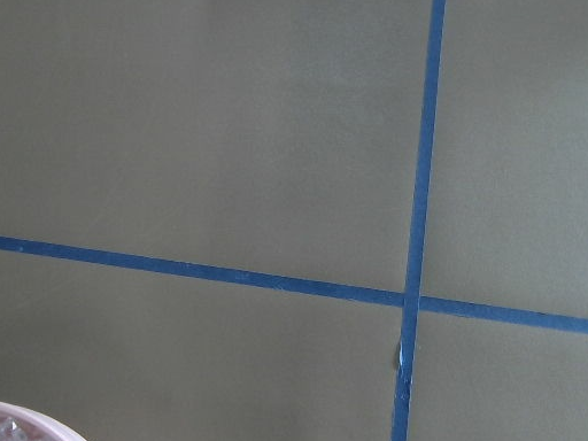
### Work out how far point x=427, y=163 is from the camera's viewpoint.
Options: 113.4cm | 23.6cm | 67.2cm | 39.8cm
39.8cm

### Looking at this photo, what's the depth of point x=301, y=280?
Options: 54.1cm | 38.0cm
38.0cm

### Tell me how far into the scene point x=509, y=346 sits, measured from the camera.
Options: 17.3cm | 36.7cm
36.7cm

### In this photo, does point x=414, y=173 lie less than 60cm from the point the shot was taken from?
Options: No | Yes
Yes

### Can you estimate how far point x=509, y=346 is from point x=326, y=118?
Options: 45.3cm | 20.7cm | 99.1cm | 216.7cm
20.7cm

